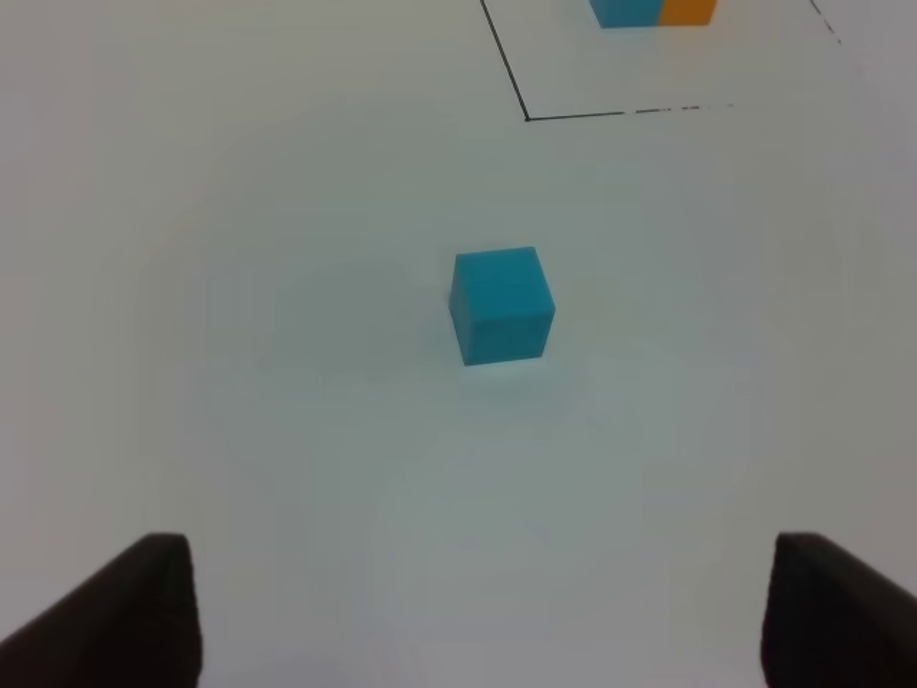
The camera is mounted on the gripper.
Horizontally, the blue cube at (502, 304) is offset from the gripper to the right.
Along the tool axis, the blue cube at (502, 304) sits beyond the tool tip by 242 millimetres.
